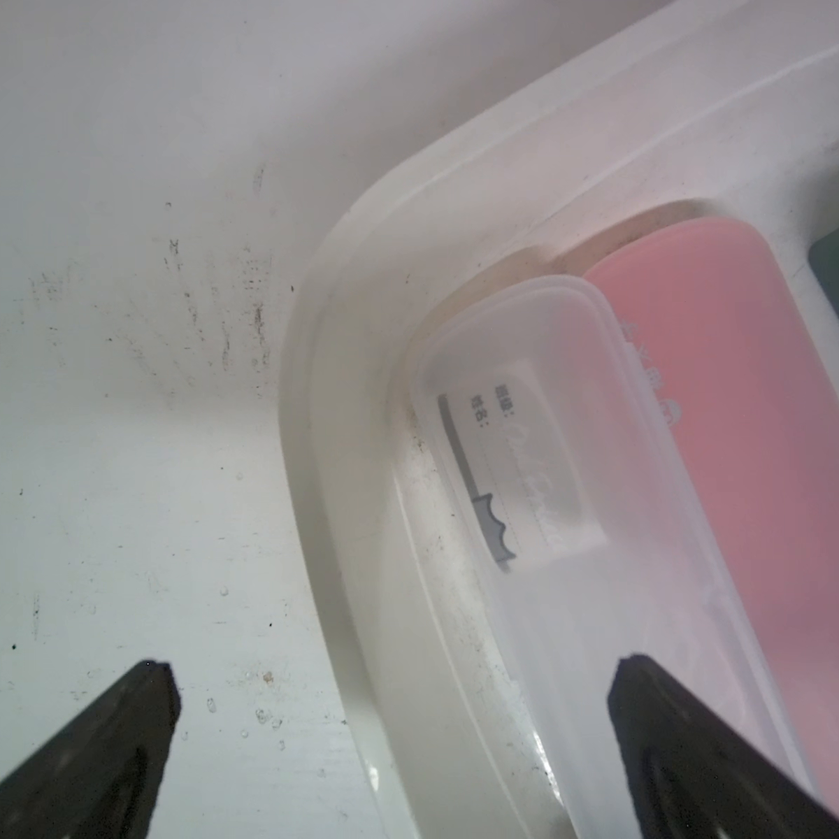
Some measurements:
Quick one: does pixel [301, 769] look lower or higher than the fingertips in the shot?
Lower.
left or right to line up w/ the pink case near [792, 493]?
right
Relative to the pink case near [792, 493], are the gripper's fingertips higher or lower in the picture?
Lower.
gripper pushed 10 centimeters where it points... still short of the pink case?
No.
